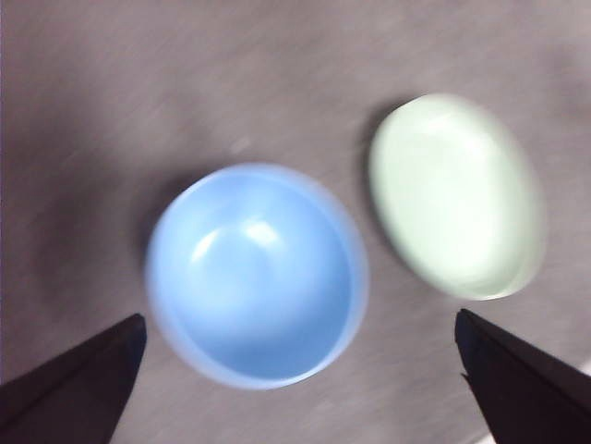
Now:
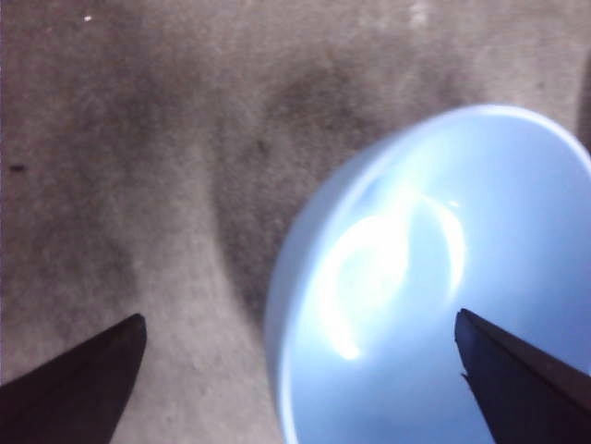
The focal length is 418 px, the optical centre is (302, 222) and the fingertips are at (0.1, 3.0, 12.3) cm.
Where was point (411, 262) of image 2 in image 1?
[252, 256]
